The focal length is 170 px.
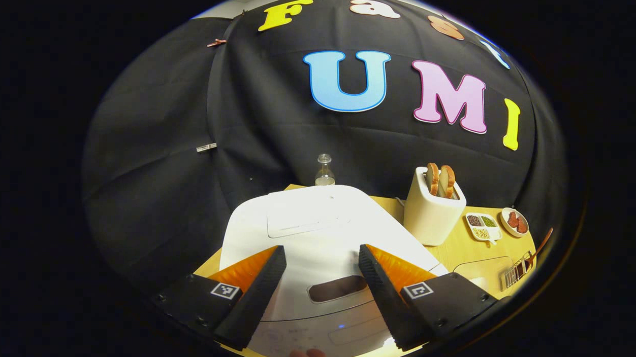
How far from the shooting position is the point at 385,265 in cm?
10.1

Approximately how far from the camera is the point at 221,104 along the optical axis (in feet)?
1.997

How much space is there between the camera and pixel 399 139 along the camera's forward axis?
1.684 feet

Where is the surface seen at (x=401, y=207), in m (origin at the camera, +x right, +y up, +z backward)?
(0.293, -0.114, -0.514)

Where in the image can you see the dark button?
(339, 288)

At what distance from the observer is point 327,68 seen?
18.07 inches

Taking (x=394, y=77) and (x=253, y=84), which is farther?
(x=253, y=84)

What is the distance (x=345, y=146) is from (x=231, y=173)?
586mm

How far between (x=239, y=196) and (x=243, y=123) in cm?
43.7

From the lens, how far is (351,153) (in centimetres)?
58.6

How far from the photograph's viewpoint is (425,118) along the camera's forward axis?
0.446 m

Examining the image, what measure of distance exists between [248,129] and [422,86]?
2.392 feet

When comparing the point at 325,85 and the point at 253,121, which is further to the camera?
the point at 253,121

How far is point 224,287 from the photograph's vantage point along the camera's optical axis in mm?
64

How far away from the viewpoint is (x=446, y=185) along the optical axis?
0.929 feet

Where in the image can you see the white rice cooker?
(319, 235)

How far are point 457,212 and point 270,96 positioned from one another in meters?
0.741

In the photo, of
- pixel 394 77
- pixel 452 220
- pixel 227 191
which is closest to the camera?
pixel 452 220

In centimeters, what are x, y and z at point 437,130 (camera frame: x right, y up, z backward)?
(42.9, 20.1, -44.6)
